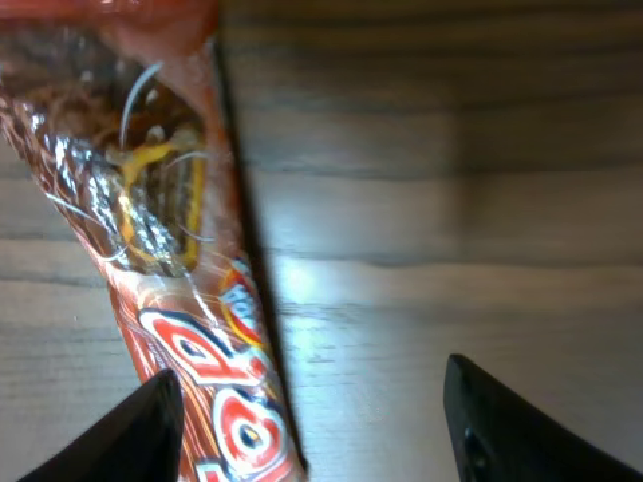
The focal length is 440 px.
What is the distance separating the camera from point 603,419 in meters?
0.15

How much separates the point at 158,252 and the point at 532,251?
0.313 feet

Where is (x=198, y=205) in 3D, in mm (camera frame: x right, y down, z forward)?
(-28, -8, 98)

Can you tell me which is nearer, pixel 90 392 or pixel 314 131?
pixel 314 131

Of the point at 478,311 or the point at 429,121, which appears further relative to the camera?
the point at 478,311

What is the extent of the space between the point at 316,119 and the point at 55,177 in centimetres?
5.9

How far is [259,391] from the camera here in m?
0.12

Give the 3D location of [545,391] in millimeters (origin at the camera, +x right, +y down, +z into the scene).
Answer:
(73, 49, 144)

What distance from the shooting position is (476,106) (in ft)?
0.32

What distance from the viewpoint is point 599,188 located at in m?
0.11

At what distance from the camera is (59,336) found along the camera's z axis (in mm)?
124

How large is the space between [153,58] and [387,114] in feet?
0.17

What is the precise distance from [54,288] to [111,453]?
2.86 inches

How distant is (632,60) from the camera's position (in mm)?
96

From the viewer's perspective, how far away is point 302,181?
0.10 meters

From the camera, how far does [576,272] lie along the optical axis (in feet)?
0.40

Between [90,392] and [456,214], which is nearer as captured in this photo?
[456,214]
